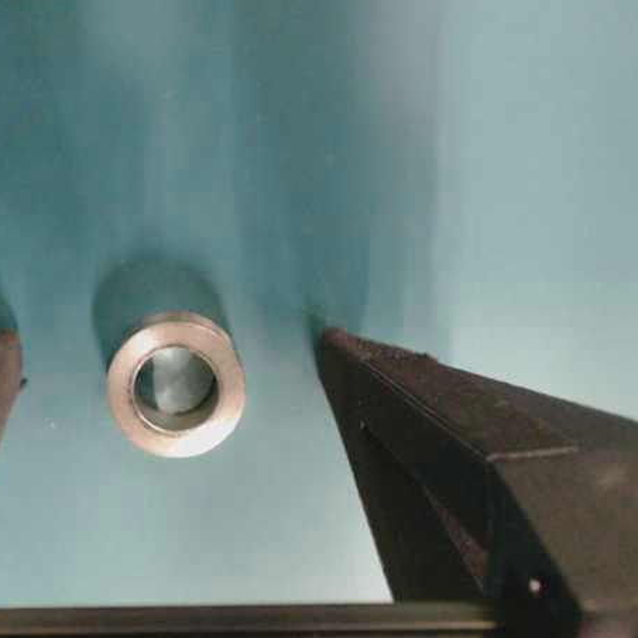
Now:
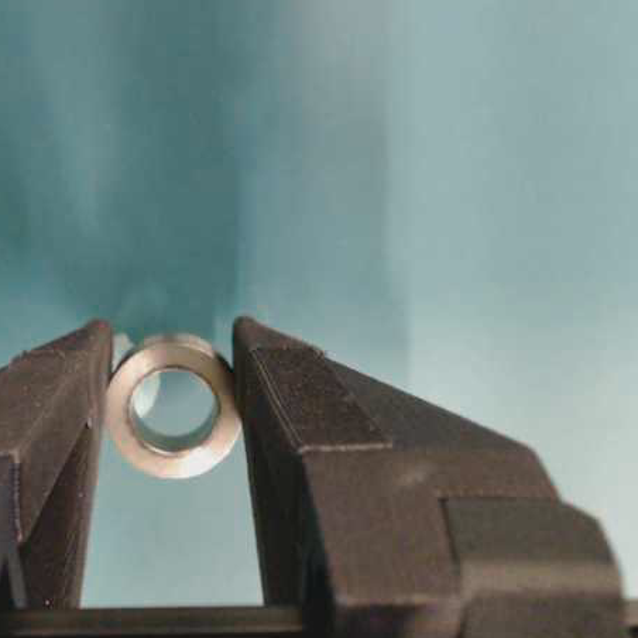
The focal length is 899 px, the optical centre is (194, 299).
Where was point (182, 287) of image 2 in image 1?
[209, 284]
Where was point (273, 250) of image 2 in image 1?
[310, 247]
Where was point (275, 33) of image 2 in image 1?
[325, 5]
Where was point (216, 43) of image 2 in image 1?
[258, 14]
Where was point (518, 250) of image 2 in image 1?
[579, 256]
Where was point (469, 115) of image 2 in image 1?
[534, 105]
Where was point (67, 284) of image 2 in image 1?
[82, 276]
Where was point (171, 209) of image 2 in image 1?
[200, 198]
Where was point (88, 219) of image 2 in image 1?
[108, 206]
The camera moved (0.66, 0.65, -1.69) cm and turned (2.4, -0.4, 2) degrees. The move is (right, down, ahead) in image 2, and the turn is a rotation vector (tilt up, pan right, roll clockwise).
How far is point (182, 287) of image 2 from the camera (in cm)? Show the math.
In image 1: (209, 284)
Lens distortion: small
Corrected for the turn = (209, 284) rotated by (-2.4, 0.4, -2) degrees = (215, 321)
Parallax in y = 321 - 287 = 34 px
Pixels from centre = 321 - 299 = 22 px
Depth = (focal length × move down - pixels from centre × move ahead) / parallax = (899 × 0.65 - 22 × (-1.69)) / 34 = (584.35 - (-37.18)) / 34 = 621.53 / 34 = 18.3 cm
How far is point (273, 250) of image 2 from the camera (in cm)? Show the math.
In image 1: (310, 247)
Lens distortion: small
Corrected for the turn = (310, 247) rotated by (-2.4, 0.4, -2) degrees = (315, 281)
Parallax in x = 315 - 273 = 42 px
Pixels from centre = 315 - 194 = 121 px
Depth = (focal length × move right - pixels from centre × move ahead) / parallax = (899 × 0.66 - 121 × (-1.69)) / 42 = (593.34 - (-204.49)) / 42 = 797.83 / 42 = 19.0 cm
